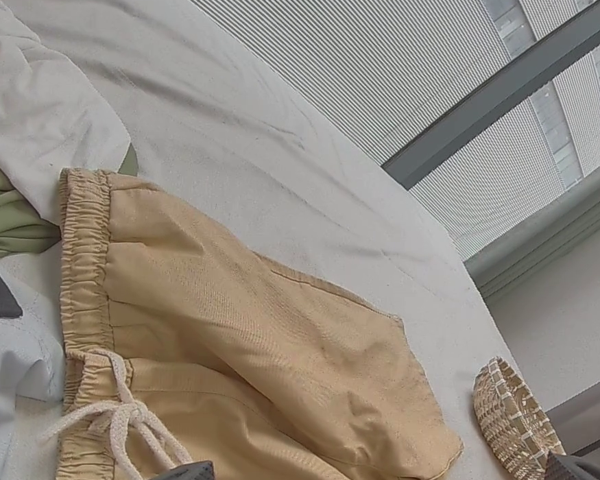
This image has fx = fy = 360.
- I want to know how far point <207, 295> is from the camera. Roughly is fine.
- 22 cm
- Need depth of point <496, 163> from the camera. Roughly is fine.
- 142 cm
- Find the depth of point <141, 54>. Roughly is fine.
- 47 cm
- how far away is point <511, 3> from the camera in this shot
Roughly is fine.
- 105 cm
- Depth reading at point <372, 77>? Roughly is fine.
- 123 cm
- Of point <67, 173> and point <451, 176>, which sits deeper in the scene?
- Point <451, 176>
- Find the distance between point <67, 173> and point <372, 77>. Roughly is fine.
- 121 cm
